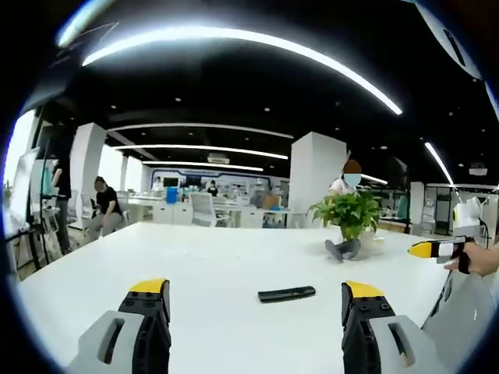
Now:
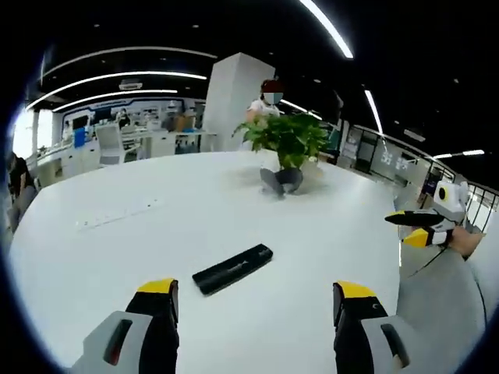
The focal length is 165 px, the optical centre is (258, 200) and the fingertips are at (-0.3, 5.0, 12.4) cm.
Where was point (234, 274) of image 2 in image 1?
[286, 297]
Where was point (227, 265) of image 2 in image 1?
[282, 291]
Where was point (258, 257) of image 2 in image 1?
[305, 291]
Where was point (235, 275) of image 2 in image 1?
[286, 298]
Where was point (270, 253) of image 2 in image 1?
[314, 291]
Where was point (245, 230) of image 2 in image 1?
[301, 279]
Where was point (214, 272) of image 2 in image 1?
[272, 293]
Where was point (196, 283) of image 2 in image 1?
[259, 296]
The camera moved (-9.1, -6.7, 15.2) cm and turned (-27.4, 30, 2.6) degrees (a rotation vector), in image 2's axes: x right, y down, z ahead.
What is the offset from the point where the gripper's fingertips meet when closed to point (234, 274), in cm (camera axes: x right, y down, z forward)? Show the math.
In image 1: (286, 297)
Lens distortion: too large to triangulate
Estimated depth ≈ 23.6 cm
Right of the camera ≈ -3.6 cm
Down from the camera ≈ 11.5 cm
Offset = (right, down, depth) − fingertips = (-3.6, 11.5, 23.6) − (-0.3, 5.0, 12.4) = (-3.3, 6.5, 11.2) cm
Between the fingers? no
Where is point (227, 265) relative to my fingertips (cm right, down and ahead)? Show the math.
In image 1: (282, 291)
Lens distortion: too large to triangulate
Estimated depth ≈ 24.7 cm
Right of the camera ≈ -5.0 cm
Down from the camera ≈ 10.5 cm
Offset = (right, down, depth) − fingertips = (-5.0, 10.5, 24.7) − (-0.3, 5.0, 12.4) = (-4.7, 5.5, 12.3) cm
Between the fingers? no
